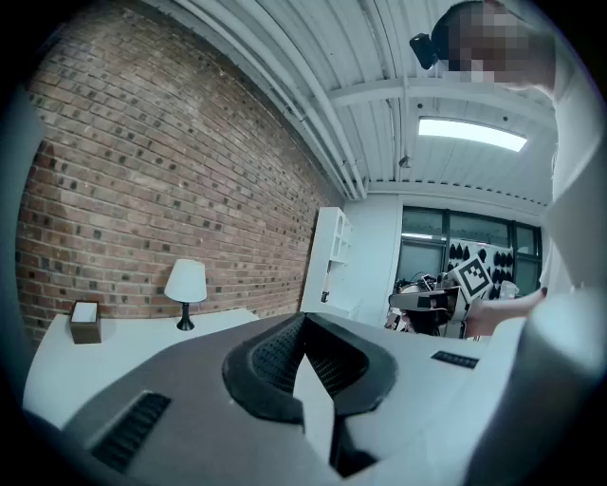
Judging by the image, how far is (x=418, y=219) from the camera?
246.3 centimetres

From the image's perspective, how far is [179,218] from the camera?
620mm

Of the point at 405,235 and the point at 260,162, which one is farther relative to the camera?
the point at 405,235

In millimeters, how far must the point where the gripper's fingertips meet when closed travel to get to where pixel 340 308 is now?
1602

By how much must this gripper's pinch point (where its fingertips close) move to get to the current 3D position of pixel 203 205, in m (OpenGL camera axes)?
(-0.608, 0.272, -0.615)

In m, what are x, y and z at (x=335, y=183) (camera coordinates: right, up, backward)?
(0.517, 1.023, -2.349)

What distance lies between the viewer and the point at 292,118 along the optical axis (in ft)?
3.904

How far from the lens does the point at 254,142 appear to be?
94.1cm

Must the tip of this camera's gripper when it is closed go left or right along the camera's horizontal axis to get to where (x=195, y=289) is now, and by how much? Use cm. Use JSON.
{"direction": "left", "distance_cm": 53.3}

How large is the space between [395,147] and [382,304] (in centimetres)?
246.0

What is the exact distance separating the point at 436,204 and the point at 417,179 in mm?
636

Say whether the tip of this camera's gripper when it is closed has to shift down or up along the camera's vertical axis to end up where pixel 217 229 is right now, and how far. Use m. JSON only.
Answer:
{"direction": "up", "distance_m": 0.138}

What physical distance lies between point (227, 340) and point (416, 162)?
2.780 meters

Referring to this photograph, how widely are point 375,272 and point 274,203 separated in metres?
2.040

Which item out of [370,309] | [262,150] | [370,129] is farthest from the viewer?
[370,309]

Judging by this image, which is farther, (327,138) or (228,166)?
(327,138)

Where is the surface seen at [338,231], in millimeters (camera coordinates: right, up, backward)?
(413, 145, -1774)

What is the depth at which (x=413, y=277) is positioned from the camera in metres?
2.288

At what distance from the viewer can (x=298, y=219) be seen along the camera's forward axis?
1.566 metres

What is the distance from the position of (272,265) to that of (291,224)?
1.526ft

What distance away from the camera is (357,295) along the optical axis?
7.699 ft

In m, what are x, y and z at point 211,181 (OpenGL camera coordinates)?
(-0.568, 0.371, -0.743)

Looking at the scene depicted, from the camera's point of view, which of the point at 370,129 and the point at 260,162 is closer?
the point at 260,162

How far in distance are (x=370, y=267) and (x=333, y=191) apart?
1.463m

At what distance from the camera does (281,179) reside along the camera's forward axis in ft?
4.122

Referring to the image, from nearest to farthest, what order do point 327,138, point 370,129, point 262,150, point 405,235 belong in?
point 262,150 → point 327,138 → point 370,129 → point 405,235

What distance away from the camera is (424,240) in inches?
91.66
